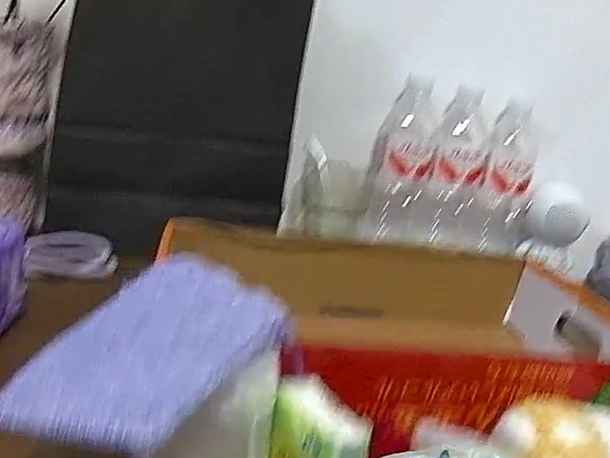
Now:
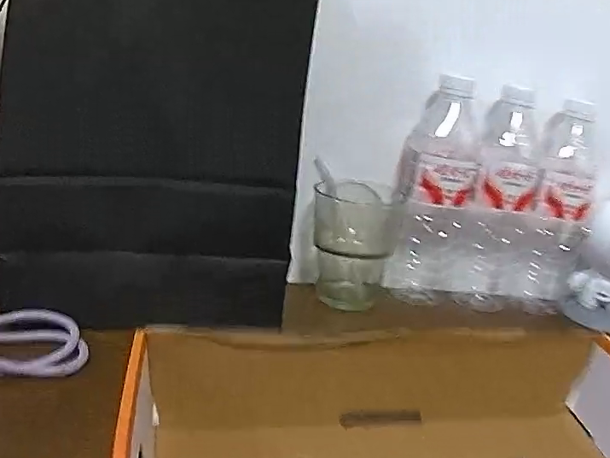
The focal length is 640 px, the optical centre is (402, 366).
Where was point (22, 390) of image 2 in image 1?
[62, 286]
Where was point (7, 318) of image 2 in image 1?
[52, 236]
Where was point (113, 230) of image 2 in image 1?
[144, 175]
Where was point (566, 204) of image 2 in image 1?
[509, 181]
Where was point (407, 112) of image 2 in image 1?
[380, 108]
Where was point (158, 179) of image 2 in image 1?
[183, 136]
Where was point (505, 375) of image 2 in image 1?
[451, 286]
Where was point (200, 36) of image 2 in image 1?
[223, 29]
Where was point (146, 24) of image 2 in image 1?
[183, 18]
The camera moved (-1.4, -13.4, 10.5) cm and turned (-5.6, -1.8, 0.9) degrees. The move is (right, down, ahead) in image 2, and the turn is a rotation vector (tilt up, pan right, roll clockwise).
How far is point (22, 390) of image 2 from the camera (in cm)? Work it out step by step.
Same point in image 1: (62, 286)
Lens distortion: too large to triangulate
Depth: about 39.4 cm
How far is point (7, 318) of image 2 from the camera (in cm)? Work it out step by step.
Same point in image 1: (52, 236)
Lens distortion: too large to triangulate
Depth: about 43.6 cm
